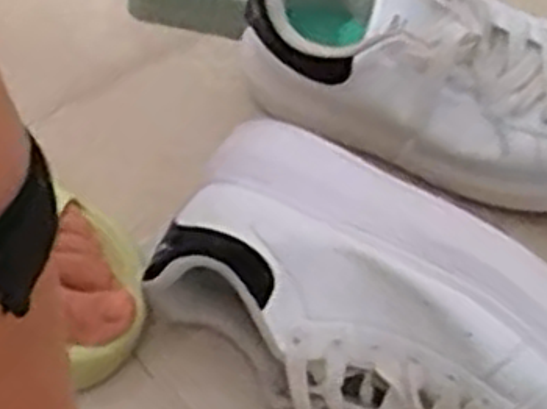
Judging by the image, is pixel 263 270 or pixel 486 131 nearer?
pixel 263 270

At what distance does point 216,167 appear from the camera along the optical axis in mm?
536

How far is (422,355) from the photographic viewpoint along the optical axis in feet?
1.532

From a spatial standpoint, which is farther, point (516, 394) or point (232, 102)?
point (232, 102)

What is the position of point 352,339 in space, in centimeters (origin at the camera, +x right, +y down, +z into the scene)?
(3.7, 6.3, 48.1)

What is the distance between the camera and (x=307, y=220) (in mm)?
495

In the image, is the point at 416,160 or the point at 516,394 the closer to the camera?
the point at 516,394

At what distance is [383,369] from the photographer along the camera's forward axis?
18.81 inches

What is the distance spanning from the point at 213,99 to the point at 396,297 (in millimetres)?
246

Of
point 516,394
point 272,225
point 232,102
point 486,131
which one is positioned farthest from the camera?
point 232,102

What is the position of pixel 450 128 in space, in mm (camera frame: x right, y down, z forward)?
(98, -42, 573)

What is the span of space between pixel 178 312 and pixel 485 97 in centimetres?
20.4

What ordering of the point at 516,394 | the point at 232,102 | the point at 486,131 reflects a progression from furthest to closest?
the point at 232,102
the point at 486,131
the point at 516,394

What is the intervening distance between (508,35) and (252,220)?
18.8cm

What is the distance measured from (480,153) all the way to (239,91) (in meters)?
0.169

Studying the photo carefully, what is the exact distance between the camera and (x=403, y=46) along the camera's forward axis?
1.834ft

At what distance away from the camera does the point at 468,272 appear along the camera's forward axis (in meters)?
0.466

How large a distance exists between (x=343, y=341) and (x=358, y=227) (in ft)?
0.180

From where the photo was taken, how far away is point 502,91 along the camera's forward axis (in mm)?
566

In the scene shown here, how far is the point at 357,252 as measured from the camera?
47.9 centimetres

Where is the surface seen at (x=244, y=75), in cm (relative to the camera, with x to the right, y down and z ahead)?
(-1.9, -8.3, 66.2)

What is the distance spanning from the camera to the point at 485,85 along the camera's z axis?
566 millimetres

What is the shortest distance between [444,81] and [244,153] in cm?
11.9
